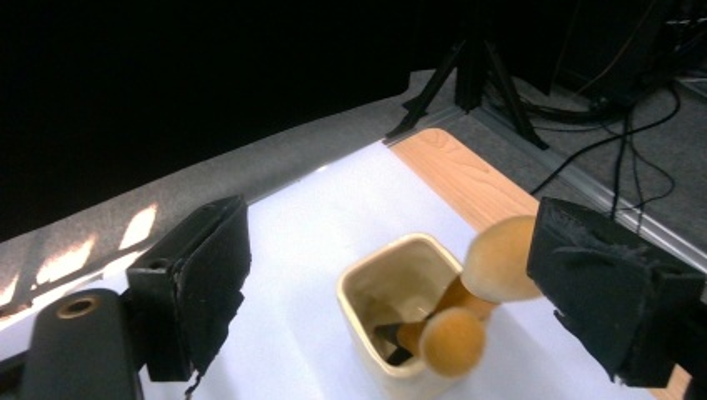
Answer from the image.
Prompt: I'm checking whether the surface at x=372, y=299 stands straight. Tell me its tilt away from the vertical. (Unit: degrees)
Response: 0

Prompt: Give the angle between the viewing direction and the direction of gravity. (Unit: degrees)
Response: 41

